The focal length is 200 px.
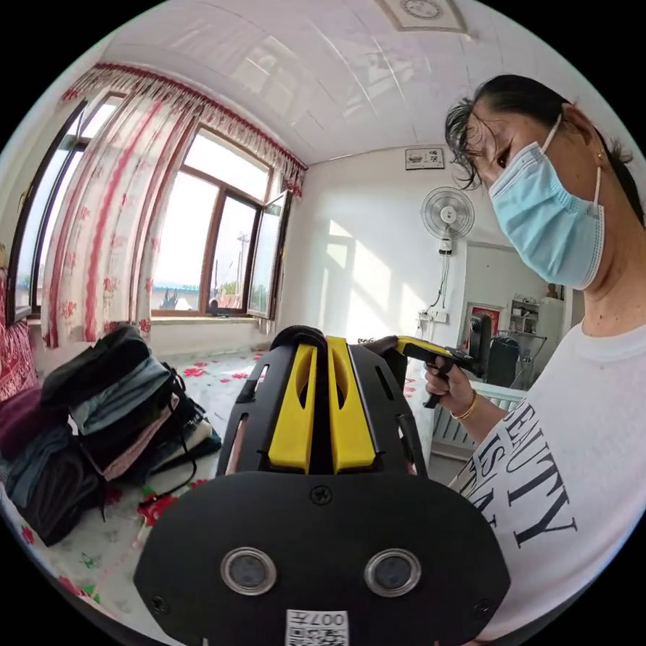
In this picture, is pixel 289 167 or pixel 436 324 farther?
pixel 289 167

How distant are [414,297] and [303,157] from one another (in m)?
2.755

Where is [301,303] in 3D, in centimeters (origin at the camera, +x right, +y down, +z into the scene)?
(-31.1, -28.3, 294.7)

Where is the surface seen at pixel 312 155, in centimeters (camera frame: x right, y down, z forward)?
(-17.0, -264.0, 261.2)

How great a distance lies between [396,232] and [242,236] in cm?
211.7

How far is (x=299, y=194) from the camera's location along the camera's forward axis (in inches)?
112.89

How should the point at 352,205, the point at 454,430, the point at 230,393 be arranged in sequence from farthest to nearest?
1. the point at 352,205
2. the point at 454,430
3. the point at 230,393

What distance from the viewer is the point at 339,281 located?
2685mm

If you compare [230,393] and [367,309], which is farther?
[367,309]

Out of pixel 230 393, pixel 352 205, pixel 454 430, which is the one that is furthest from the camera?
pixel 352 205

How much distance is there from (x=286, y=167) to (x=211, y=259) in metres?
1.758

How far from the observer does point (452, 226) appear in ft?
6.050

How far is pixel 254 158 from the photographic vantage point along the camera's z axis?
2.411m

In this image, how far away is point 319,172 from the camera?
277.7 cm

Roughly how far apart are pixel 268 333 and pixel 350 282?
133.9 centimetres

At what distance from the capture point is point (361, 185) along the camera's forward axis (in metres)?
2.455

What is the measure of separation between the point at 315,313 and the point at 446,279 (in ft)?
5.768

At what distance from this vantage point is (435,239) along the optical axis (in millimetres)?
2060

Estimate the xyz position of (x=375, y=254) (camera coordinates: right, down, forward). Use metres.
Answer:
(0.652, -0.861, 2.428)

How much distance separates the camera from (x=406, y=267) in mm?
2256

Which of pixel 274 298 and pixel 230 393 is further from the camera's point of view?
pixel 274 298

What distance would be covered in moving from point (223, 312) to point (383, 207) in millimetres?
2517

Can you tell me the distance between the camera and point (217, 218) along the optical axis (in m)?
2.296
